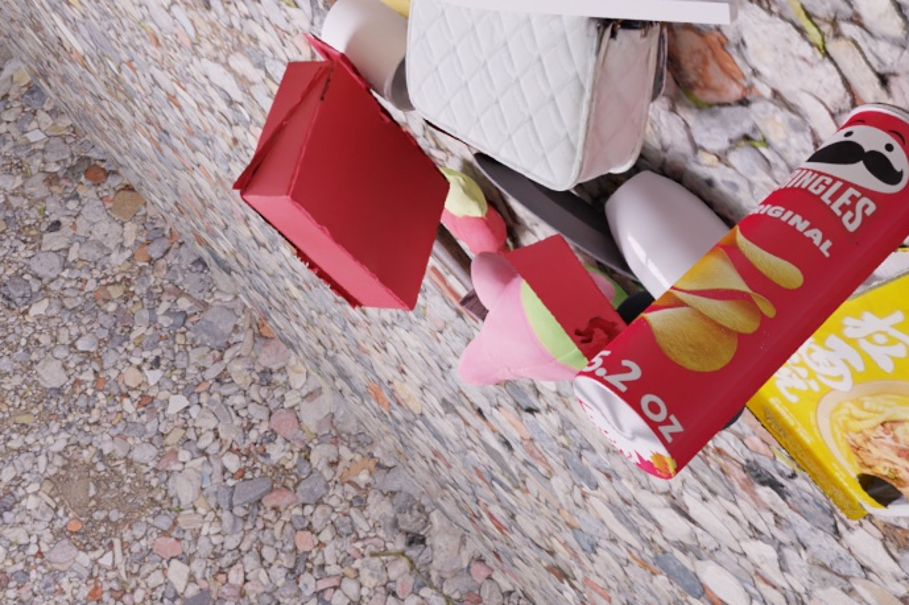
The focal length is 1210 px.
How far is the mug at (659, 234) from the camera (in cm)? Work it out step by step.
Opposite edges: (619, 186), (693, 265)
Real span ~ 7.7 cm
Span in pixels = sqrt((693 - 619)**2 + (265 - 186)**2) = 108 px
Distance = focal length * real span / span in pixels = 1210 * 7.7 / 108 = 86.3 cm
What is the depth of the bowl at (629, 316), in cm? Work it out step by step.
Opposite edges: (627, 296), (727, 428)
Real span ~ 12.9 cm
Span in pixels = sqrt((727 - 627)**2 + (428 - 296)**2) = 166 px
Distance = focal length * real span / span in pixels = 1210 * 12.9 / 166 = 94.0 cm
